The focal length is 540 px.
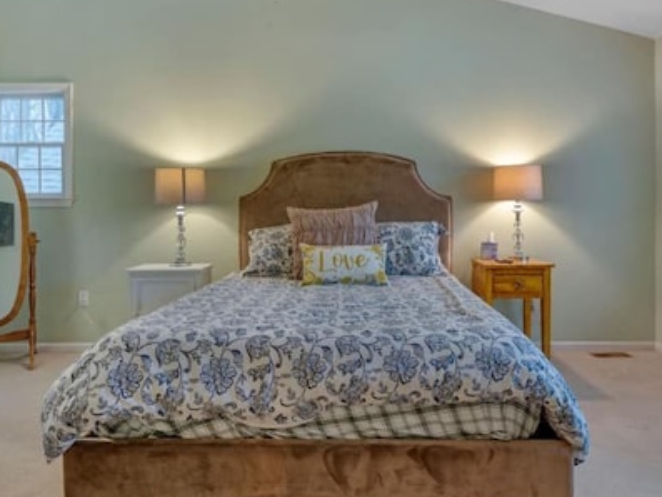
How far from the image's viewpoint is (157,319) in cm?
205

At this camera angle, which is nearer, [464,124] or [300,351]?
[300,351]

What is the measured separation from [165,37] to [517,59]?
2.76m

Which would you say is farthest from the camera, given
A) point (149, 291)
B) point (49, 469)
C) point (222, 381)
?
point (149, 291)

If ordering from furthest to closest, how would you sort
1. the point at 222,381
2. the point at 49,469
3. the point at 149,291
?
the point at 149,291, the point at 49,469, the point at 222,381

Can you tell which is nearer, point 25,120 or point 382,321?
point 382,321

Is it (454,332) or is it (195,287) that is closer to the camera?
(454,332)

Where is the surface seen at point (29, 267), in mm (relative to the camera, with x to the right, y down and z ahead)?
(-2263, 142, 3935)

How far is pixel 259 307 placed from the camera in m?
2.33

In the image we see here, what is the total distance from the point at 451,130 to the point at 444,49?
2.09ft

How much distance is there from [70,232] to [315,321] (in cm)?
303

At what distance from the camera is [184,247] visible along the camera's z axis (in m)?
4.21

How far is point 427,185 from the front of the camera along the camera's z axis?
13.8 ft

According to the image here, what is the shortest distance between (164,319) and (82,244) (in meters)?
2.60

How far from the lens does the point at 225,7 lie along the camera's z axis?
4.18m

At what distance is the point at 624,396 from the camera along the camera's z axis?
329cm

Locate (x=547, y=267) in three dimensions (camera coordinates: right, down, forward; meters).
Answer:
(1.50, 0.13, 3.87)

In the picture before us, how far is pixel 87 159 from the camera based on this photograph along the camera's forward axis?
421 cm

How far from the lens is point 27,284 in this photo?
13.0 feet

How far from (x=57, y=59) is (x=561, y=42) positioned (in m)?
3.96

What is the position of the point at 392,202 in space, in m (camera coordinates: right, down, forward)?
(0.46, -0.35, 4.12)

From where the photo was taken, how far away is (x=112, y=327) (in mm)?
4265

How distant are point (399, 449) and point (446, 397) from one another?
217 mm
